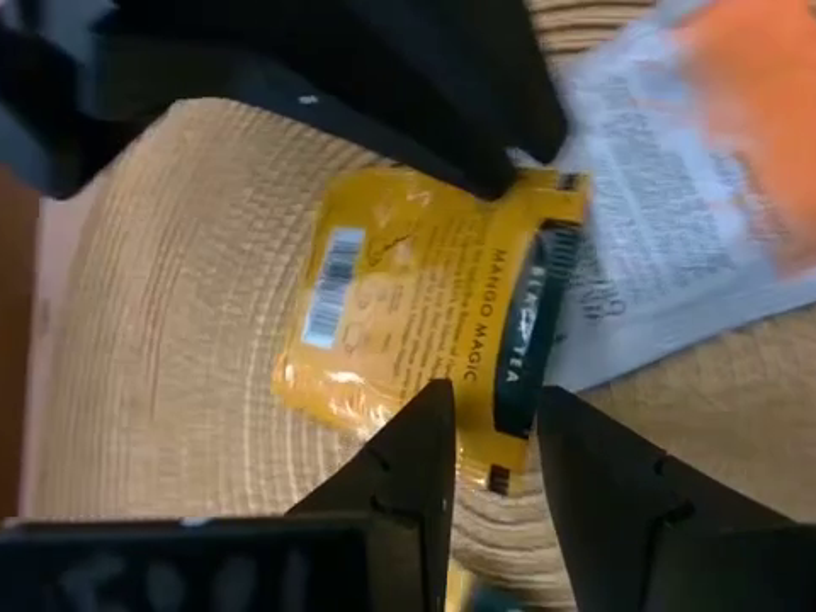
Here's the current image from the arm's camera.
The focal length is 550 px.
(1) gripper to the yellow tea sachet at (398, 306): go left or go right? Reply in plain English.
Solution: Pretty sure it's left.
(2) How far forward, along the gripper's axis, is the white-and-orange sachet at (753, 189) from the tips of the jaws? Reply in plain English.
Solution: Close to 0.007 metres.
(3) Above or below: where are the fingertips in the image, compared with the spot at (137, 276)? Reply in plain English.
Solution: In the image, the fingertips are below the spot at (137, 276).
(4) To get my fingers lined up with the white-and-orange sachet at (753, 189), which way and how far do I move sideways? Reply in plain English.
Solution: I'd say 0.046 metres to the right.
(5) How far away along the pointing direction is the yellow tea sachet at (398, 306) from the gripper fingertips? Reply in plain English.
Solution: Close to 0.024 metres.
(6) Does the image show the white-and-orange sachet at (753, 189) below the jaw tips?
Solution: No.
